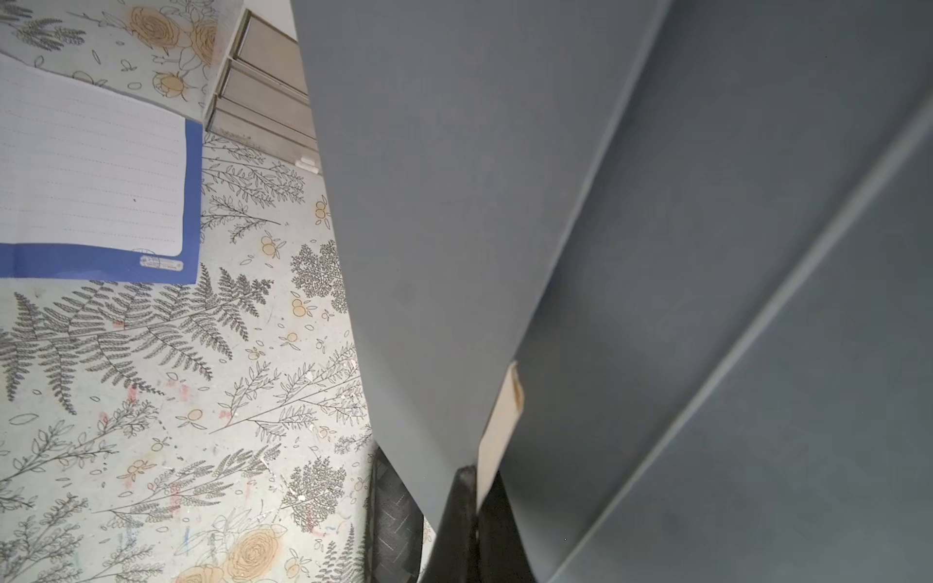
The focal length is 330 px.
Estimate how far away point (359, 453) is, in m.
0.36
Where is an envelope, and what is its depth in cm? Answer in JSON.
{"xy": [500, 428], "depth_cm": 7.3}
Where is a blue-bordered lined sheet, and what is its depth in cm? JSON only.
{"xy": [95, 172], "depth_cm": 23.0}
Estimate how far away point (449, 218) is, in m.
0.06
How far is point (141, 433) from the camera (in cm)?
24.0
